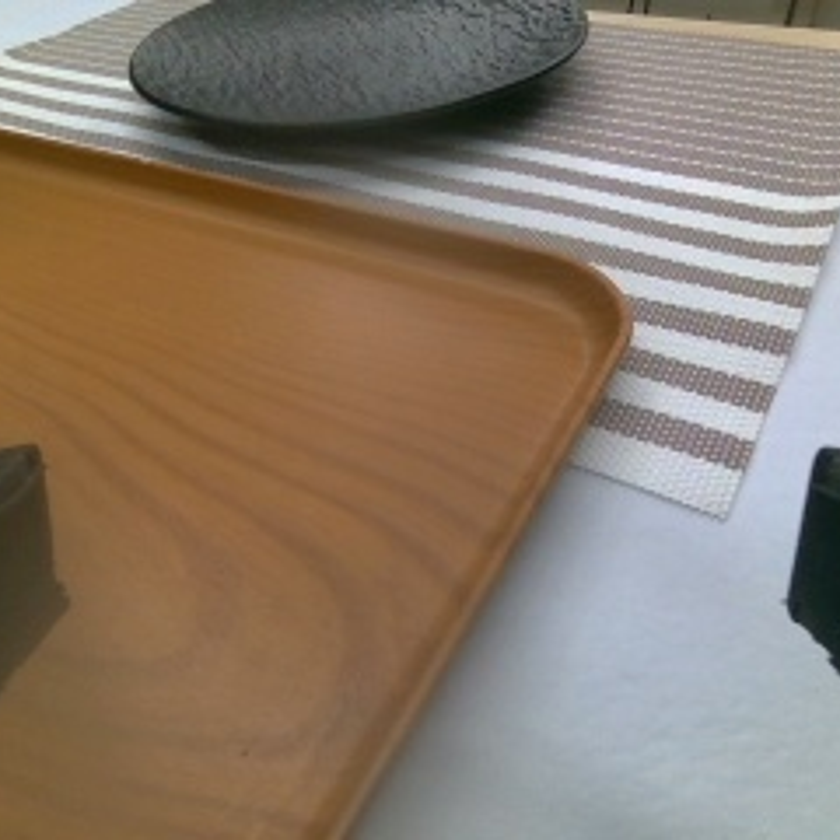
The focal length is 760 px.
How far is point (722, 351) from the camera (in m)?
0.20
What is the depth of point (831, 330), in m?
0.21
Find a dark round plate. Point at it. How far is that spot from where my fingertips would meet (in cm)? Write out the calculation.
Where the fingertips would meet: at (409, 463), depth ≈ 11.2 cm
Dark round plate: at (253, 61), depth ≈ 35.9 cm
Forward = object depth - fingertip depth = 35.9 - 11.2 = 24.7 cm
Right of the fingertips ≈ -5.4 cm
Down from the fingertips ≈ -17.6 cm
Straight-line distance = √(forward² + right² + down²) = √(24.7² + (-5.4)² + (-17.6)²) = 30.8 cm
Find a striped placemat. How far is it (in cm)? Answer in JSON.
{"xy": [666, 166], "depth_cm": 27.6}
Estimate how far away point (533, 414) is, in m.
0.19
